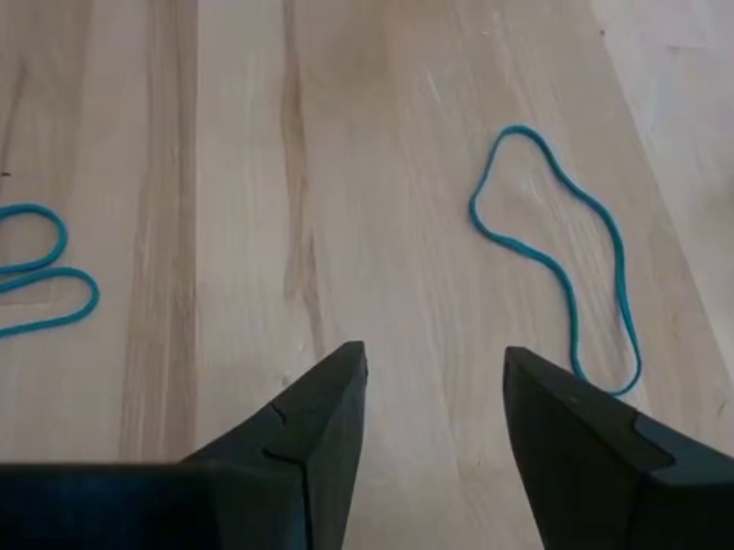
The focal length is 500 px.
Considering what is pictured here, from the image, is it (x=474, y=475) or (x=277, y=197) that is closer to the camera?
(x=474, y=475)

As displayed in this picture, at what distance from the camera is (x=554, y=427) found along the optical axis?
78mm

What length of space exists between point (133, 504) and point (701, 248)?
28.7cm

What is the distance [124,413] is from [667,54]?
357mm

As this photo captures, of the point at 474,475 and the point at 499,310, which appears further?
the point at 499,310

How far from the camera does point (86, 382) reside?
0.579 feet

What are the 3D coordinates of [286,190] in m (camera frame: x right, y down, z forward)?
(-0.035, -0.037, 0.220)

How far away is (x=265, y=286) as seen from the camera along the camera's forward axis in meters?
0.20

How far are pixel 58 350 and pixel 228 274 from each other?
0.209 feet

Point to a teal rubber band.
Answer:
(555, 254)

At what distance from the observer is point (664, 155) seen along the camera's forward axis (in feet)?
0.88

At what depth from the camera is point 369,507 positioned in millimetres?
176

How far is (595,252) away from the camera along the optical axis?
0.23 metres

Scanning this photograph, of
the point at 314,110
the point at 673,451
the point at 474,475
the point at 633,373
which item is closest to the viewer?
the point at 673,451

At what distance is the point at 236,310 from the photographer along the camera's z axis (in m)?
0.20

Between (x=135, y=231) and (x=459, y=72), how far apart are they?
181 millimetres

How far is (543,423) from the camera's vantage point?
82 millimetres

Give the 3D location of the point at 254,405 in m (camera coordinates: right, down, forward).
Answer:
(-0.041, 0.048, 0.183)
